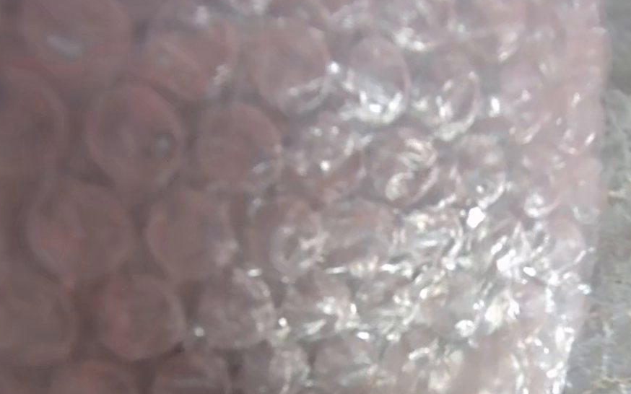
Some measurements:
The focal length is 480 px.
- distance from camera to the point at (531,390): 3.4 inches
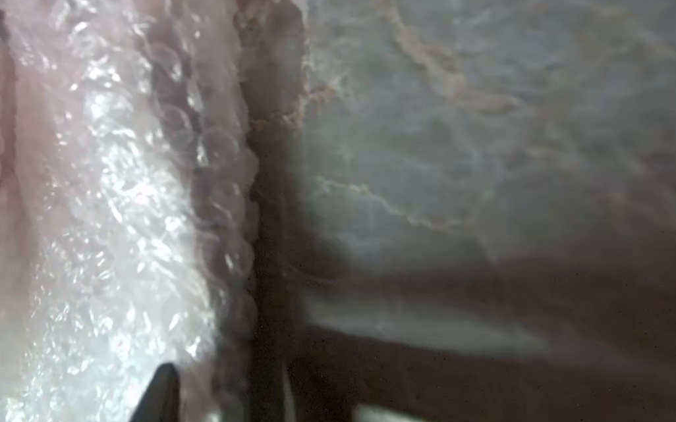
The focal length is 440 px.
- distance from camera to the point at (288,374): 3.7 inches
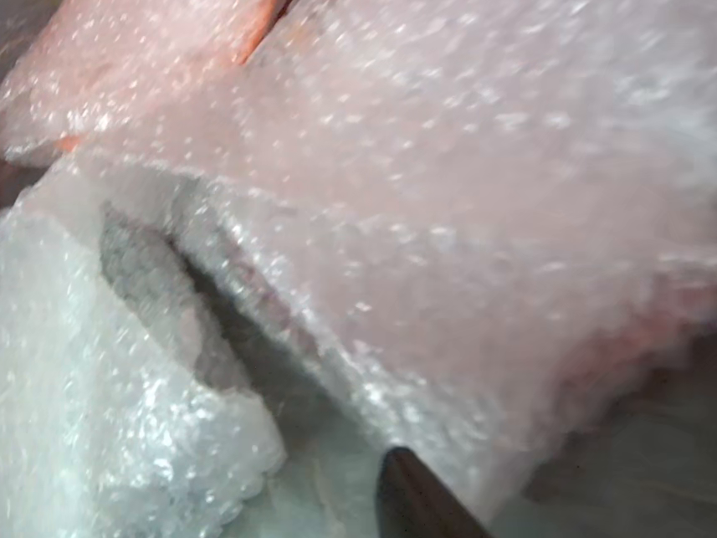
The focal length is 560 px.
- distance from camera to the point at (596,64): 6.6 inches
